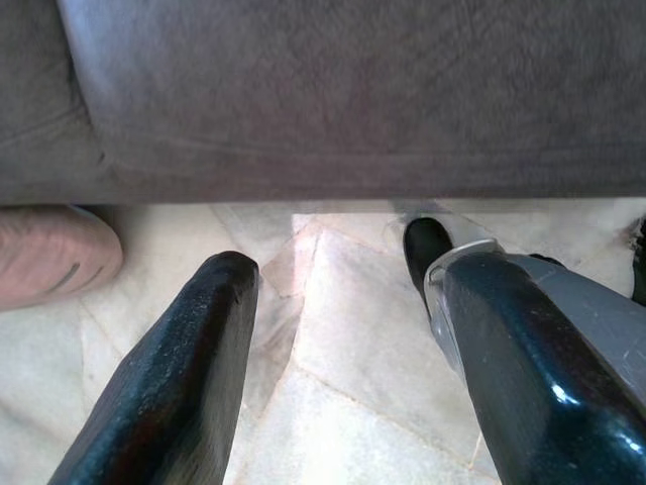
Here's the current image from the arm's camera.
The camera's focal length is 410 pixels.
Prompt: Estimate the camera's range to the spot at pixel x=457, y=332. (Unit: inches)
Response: 3.8

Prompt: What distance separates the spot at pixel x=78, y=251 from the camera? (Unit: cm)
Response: 60.0

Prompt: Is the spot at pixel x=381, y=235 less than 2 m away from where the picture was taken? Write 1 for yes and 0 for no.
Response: 1

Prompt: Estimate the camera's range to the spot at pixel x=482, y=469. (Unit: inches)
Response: 24.3

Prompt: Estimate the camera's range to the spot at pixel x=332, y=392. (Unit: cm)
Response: 66.4

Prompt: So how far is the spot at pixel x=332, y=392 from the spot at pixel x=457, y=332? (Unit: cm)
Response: 60.9

